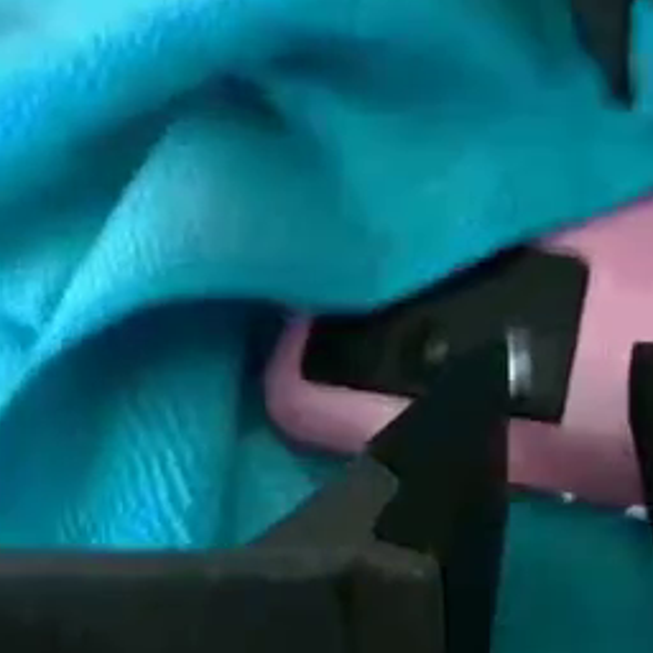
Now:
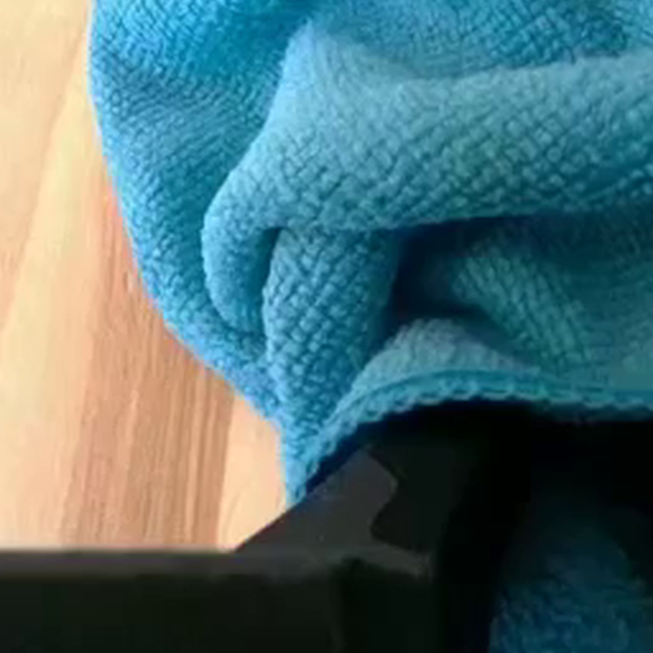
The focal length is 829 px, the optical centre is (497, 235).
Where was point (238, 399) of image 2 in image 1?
hidden
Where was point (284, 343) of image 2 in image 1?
hidden
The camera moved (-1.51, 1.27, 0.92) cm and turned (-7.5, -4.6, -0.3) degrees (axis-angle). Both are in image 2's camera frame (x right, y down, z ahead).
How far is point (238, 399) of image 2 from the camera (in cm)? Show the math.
Match in image 1: hidden, so can't triangulate
Estimated depth ≈ 12.7 cm
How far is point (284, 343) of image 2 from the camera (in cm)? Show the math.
Match in image 1: hidden, so can't triangulate
Estimated depth ≈ 9.2 cm
